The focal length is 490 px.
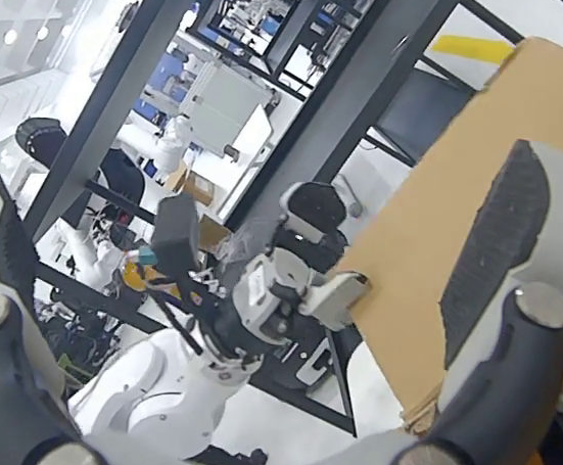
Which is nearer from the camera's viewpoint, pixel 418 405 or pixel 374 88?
pixel 418 405

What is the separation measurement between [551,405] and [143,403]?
432mm

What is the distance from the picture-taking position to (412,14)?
68.3 centimetres

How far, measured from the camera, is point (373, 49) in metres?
0.773

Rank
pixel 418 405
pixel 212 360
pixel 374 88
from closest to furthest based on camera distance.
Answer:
pixel 418 405 → pixel 212 360 → pixel 374 88

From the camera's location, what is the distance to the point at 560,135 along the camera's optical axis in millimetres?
271

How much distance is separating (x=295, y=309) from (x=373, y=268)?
0.067 metres

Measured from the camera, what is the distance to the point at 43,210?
0.694 metres

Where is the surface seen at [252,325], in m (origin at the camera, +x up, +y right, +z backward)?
(-0.071, -0.024, -0.411)

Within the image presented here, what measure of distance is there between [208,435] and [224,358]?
0.081 m

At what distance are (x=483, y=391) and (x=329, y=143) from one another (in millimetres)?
663

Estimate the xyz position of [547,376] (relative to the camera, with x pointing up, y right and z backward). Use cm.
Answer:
(-2.0, 3.7, -7.5)

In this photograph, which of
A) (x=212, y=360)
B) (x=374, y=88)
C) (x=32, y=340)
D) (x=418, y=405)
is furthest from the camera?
(x=374, y=88)

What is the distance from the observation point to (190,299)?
0.436 m

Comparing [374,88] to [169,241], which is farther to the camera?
[374,88]

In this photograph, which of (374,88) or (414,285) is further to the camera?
(374,88)

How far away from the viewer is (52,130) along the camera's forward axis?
4.768 feet

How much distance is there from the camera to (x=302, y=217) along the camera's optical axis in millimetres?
448

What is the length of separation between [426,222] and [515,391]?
0.923 feet

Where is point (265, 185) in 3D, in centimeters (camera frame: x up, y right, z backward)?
(8.6, -3.5, -95.7)

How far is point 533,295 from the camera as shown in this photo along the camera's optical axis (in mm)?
80

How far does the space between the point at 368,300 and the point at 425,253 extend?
59 mm

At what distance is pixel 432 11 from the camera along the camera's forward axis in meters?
0.625
